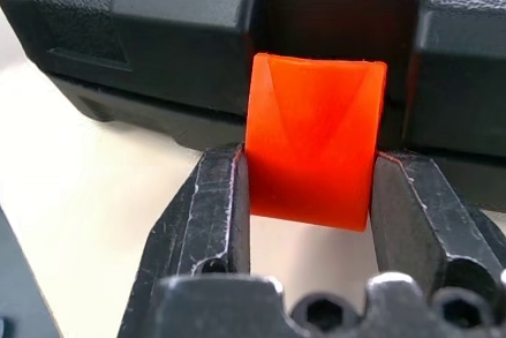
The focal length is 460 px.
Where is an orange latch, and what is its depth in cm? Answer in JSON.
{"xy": [316, 139], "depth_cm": 10.1}
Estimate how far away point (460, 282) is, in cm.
6.5
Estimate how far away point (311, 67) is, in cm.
10.1
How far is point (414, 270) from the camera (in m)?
0.075
